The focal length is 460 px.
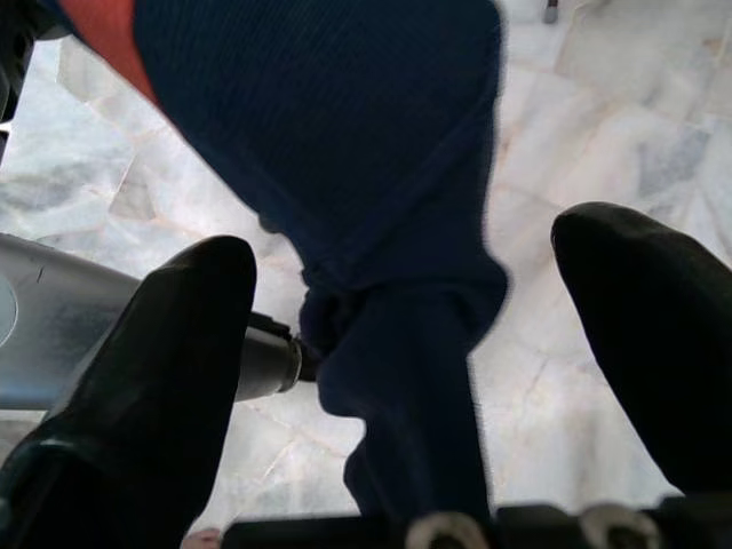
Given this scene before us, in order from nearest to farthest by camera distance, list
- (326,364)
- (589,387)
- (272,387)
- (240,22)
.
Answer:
(240,22) → (326,364) → (272,387) → (589,387)

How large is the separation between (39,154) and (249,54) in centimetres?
108.5

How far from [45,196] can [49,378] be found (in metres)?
0.83

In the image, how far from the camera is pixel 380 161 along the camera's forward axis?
7.2cm

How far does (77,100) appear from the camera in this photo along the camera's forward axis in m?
0.94

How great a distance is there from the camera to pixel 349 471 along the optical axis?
11.9cm

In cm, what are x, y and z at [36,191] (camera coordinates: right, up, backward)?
(-64.9, 15.7, -90.6)

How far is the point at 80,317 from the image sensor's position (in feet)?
0.81

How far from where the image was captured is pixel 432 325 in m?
0.08

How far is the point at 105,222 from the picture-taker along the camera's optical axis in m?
0.89

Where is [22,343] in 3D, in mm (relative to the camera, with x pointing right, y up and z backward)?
(-168, -36, -226)

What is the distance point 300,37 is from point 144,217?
36.14 inches

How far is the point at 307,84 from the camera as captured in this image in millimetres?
68

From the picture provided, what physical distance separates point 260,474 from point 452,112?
82.0 centimetres

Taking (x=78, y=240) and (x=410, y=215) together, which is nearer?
(x=410, y=215)

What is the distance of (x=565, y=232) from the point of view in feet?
0.32

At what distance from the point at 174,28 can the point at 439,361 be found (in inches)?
2.60

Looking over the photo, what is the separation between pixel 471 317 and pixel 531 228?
0.81 metres

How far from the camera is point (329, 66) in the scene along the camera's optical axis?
0.07 metres

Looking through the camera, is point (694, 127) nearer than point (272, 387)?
No

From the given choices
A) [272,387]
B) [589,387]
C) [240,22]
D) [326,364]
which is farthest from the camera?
[589,387]

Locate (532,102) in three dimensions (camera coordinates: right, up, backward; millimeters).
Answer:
(323, 327, -893)

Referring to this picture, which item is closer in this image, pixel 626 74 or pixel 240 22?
pixel 240 22
